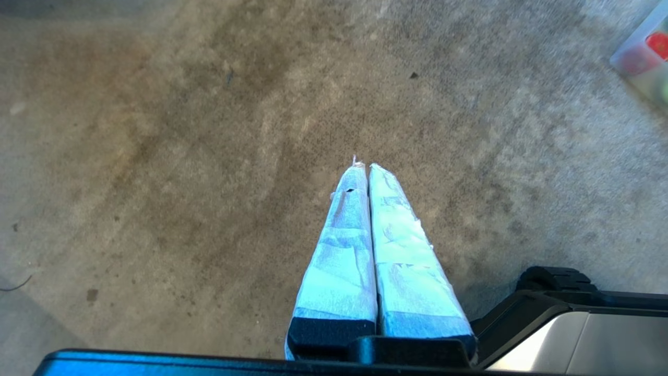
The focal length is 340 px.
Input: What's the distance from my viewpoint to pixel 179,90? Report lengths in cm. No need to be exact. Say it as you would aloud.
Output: Fifty-eight centimetres
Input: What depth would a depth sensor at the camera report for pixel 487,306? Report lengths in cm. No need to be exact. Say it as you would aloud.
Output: Fifty-eight centimetres
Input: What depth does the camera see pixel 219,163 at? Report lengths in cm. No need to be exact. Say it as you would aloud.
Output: Fifty-eight centimetres
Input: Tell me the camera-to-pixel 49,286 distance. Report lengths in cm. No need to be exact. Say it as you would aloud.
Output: Fifty-eight centimetres
